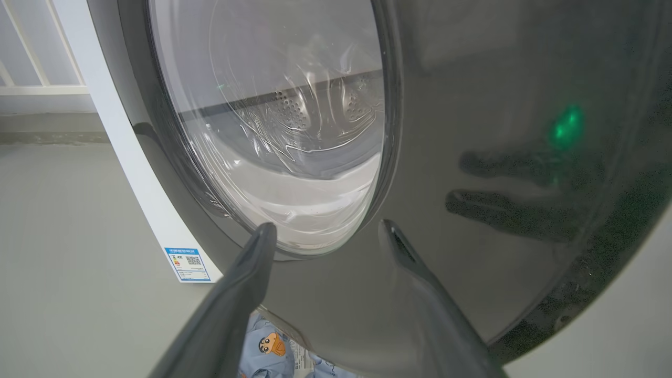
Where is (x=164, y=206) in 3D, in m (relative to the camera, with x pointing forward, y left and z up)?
(0.433, 0.288, -0.038)

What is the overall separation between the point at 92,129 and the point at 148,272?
3.008 ft

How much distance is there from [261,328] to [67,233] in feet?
2.17

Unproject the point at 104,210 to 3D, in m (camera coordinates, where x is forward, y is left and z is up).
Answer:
(0.764, 0.699, -0.080)

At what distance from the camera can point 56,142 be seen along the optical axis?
109.8 cm

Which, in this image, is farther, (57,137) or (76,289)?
(57,137)

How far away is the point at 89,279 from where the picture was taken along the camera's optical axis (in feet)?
1.87

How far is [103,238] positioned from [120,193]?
0.22m

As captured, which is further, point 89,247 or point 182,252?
point 89,247

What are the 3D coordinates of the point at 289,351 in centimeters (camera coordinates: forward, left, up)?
(43.0, 7.7, -27.9)

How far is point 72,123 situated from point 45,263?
0.86 meters

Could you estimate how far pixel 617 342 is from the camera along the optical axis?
1.622 ft

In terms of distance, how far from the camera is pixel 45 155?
3.382 ft

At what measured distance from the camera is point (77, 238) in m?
0.67

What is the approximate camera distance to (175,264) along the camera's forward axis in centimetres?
51.7

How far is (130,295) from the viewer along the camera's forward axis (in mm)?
543

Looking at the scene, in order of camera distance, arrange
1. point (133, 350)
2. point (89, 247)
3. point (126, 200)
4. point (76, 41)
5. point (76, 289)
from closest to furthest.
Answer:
point (76, 41) < point (133, 350) < point (76, 289) < point (89, 247) < point (126, 200)

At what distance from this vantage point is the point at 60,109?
1160mm

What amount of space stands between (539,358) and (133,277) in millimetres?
863

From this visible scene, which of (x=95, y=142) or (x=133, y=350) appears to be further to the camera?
(x=95, y=142)

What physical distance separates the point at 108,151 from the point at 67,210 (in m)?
0.41

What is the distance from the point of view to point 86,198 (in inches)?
31.77

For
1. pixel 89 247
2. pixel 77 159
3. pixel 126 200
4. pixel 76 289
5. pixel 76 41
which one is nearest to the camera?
pixel 76 41
